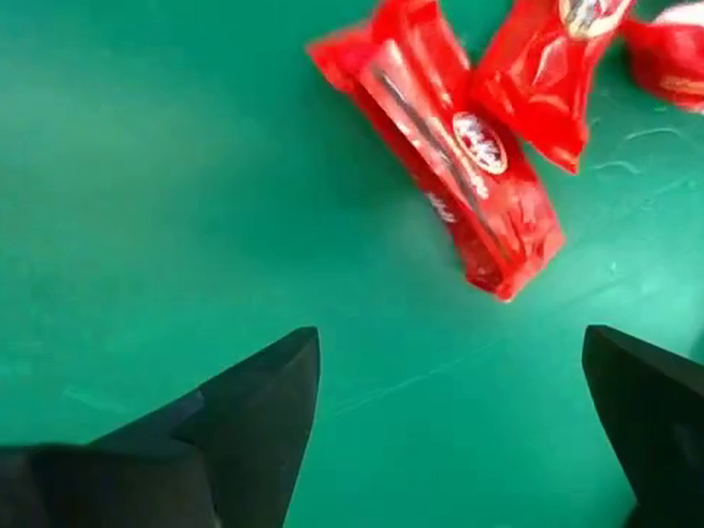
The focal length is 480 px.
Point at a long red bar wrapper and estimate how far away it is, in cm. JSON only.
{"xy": [531, 82], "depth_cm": 12.7}
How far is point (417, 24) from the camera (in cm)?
12.8
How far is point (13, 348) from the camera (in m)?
0.149
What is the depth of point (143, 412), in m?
0.162
